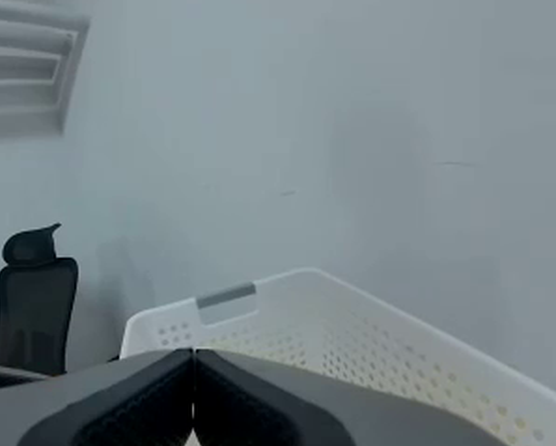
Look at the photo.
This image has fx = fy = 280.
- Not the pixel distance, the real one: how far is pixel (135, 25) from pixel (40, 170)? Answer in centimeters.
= 95.4
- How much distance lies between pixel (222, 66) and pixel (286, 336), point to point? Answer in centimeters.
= 77.3
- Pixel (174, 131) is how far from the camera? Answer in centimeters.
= 92.5
